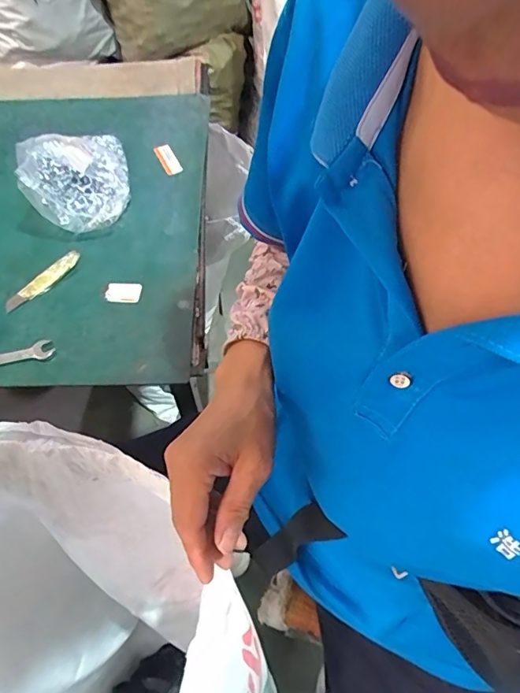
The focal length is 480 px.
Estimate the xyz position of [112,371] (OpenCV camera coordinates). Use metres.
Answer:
(-0.166, 0.028, 0.544)

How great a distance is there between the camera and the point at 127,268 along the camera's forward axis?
0.64m

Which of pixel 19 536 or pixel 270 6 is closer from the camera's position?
pixel 19 536

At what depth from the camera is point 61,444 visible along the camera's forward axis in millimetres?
448

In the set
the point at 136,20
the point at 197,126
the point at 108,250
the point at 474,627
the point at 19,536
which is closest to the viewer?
the point at 474,627

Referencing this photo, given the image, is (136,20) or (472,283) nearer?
(472,283)

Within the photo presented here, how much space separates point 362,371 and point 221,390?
14.0 centimetres

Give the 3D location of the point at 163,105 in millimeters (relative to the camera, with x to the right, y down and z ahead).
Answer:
(-166, -413, 828)

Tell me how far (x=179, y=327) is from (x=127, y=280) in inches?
4.42

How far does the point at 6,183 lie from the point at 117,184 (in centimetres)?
20.3

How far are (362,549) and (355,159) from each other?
1.007 ft

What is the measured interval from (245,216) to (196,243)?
0.26 metres

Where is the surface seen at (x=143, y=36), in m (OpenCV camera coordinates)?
(-0.315, -0.840, 1.308)

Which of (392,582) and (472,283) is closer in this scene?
(472,283)

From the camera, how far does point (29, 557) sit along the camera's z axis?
59.7 centimetres

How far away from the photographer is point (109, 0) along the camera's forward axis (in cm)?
118.2

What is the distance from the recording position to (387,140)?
0.650 feet

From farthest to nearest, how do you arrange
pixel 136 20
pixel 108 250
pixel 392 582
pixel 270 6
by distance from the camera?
pixel 136 20 > pixel 270 6 > pixel 108 250 > pixel 392 582

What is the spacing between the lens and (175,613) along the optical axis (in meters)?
0.59

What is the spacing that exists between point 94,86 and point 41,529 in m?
0.77

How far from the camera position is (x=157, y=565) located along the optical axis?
52.8 centimetres

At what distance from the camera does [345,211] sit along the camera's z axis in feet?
0.68

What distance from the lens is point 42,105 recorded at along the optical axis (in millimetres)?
885
